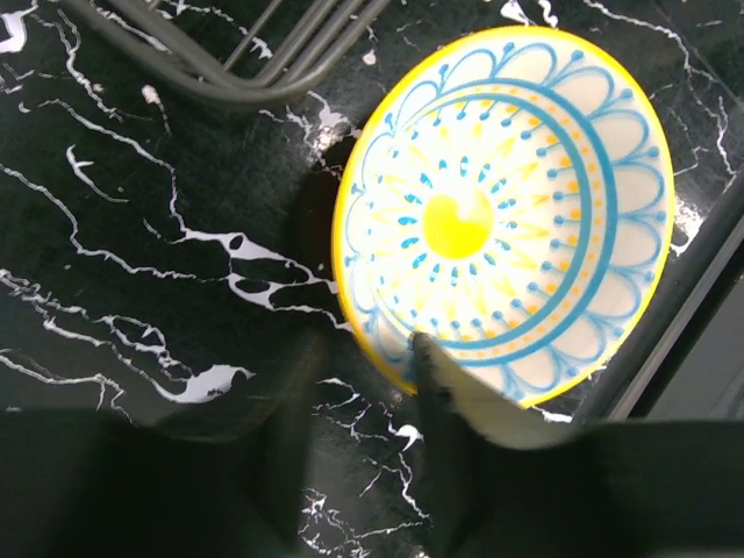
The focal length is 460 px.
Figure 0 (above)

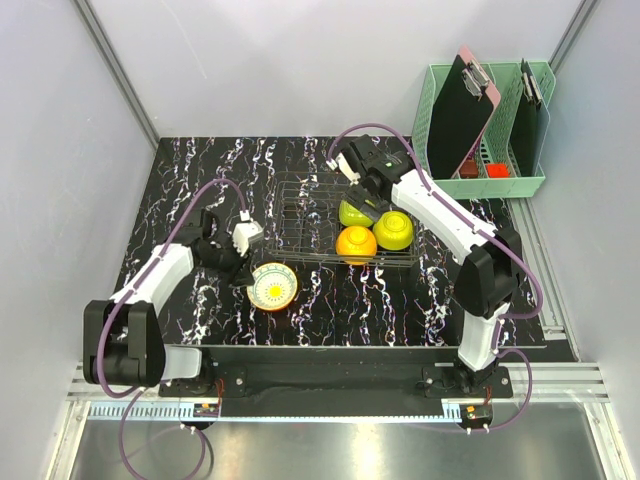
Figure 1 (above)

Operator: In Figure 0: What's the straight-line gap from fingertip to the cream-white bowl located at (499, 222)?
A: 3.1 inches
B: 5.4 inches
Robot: A
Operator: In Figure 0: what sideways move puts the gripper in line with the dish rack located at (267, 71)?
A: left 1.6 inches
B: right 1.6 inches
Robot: A
